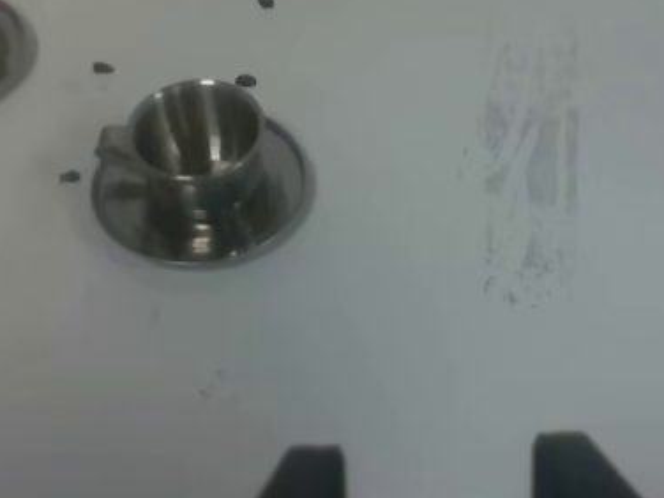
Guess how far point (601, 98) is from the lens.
Approximately 52.3 cm.
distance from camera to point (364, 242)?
Approximately 46.9 cm.
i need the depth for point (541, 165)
Approximately 49.6 cm.
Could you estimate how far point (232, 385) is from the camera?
Approximately 42.5 cm.
